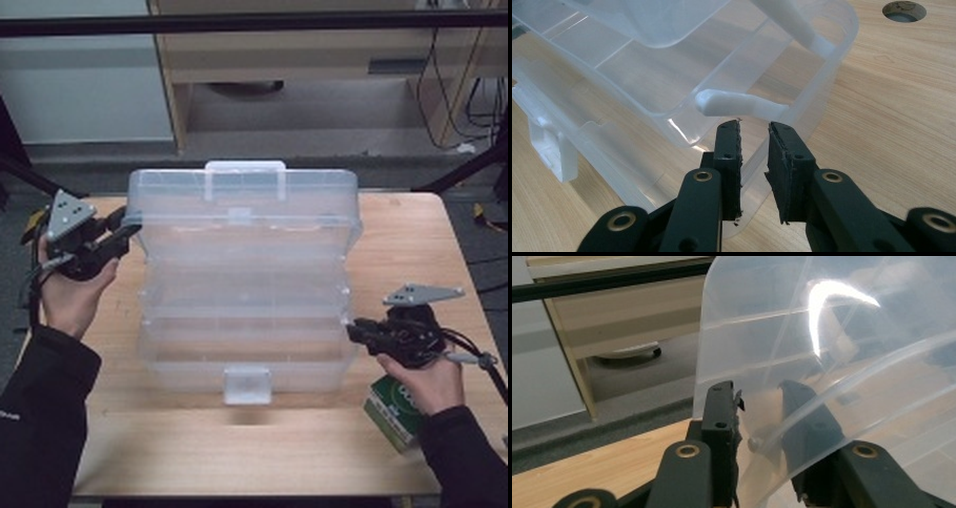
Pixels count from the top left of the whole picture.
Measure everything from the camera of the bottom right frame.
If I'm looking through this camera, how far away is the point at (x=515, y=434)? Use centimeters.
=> 128.8 centimeters
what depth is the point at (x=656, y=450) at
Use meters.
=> 0.416 meters
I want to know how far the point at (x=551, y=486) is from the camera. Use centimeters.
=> 36.6 centimeters
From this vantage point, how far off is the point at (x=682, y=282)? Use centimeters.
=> 132.3 centimeters
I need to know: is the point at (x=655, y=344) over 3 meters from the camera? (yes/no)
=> No
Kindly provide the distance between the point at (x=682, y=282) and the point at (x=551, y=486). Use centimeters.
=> 112.4 centimeters
